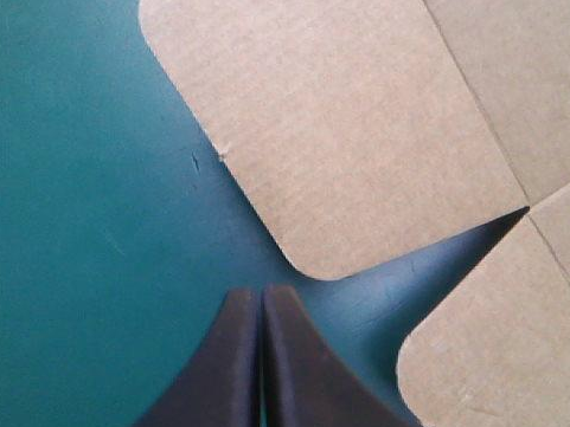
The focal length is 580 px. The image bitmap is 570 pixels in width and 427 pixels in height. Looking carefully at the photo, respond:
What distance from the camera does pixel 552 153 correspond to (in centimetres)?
26.7

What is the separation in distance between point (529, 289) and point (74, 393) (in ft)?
0.669

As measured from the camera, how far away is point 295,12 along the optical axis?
0.880 ft

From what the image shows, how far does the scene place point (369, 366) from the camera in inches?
10.42

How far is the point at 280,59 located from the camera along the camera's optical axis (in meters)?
0.267

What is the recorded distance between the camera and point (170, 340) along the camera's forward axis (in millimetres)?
263

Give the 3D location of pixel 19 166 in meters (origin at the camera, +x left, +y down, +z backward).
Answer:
(0.124, -0.022, -0.269)

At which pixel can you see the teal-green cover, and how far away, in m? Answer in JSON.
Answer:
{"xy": [21, 219], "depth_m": 0.266}

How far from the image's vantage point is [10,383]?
0.260 m

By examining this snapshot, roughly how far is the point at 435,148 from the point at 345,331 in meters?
0.091

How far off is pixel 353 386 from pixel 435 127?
7.96 inches

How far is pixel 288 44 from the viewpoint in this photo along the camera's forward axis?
0.877 ft

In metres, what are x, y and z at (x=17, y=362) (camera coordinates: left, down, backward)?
(0.119, 0.066, -0.261)

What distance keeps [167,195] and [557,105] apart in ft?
0.590

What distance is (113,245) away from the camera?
0.873ft
